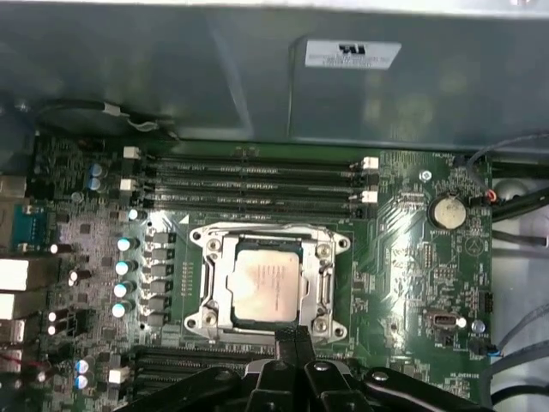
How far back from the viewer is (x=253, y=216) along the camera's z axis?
0.220 metres

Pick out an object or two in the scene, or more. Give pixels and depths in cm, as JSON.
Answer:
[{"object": "metal-framed socket", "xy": [204, 284], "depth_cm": 21.3}, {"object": "green motherboard", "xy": [412, 267], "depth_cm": 21.7}, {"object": "cpu", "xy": [268, 284], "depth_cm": 21.0}, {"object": "coin battery", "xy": [446, 212], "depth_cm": 21.3}]

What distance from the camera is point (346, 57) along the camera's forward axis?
0.116 m

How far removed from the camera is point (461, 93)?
5.45 inches

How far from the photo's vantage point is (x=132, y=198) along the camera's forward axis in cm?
20.9

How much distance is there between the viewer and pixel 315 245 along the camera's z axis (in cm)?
21.2

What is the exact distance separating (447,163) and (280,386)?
187 millimetres

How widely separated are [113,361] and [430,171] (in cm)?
22.8

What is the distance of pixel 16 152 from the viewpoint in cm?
18.1

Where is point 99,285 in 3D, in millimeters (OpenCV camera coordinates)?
(-113, 49, 220)

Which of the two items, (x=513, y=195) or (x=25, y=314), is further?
(x=513, y=195)

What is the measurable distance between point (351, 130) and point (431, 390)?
139 mm

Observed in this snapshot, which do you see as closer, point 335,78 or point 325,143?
point 335,78

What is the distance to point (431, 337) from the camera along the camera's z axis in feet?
0.701

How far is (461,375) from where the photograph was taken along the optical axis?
21.2 centimetres

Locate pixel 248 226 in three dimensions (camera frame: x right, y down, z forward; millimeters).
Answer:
(-16, 11, 219)

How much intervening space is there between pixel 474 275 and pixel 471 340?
1.57 inches

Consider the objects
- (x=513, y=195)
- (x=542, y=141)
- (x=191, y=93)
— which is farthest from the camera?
(x=513, y=195)
